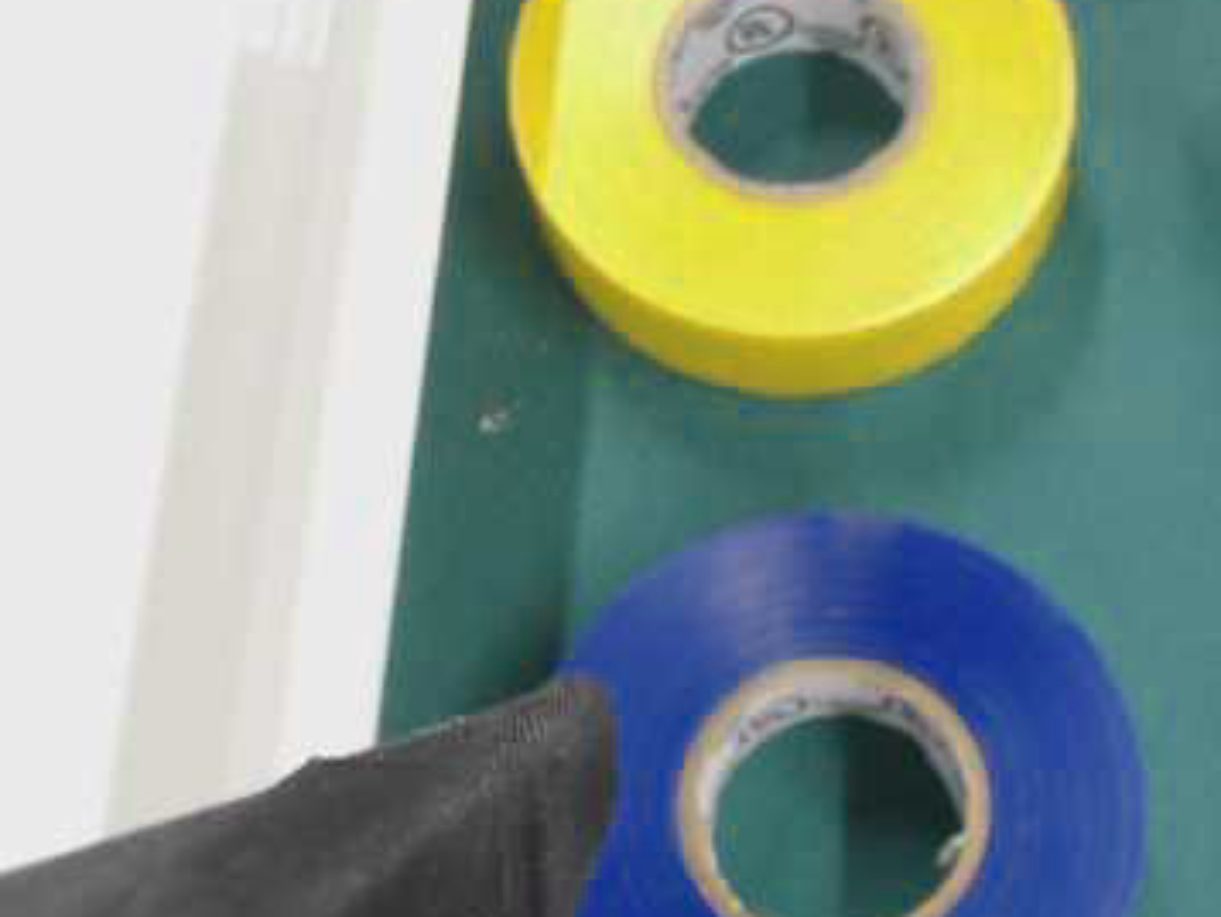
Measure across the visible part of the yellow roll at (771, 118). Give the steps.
Physical span: about 7.3 cm
Edges: (511, 118), (1075, 118)
Span in the image = 1075 - 511 = 564 px
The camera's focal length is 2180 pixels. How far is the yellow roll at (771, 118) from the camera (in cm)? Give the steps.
Distance = focal length * physical span / span in the image = 2180 * 7.3 / 564 = 28.2 cm
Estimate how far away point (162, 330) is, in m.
0.289
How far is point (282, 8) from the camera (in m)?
0.304
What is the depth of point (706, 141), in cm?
30.2
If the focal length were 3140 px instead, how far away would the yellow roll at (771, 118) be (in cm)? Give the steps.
Distance = focal length * physical span / span in the image = 3140 * 7.3 / 564 = 40.6 cm
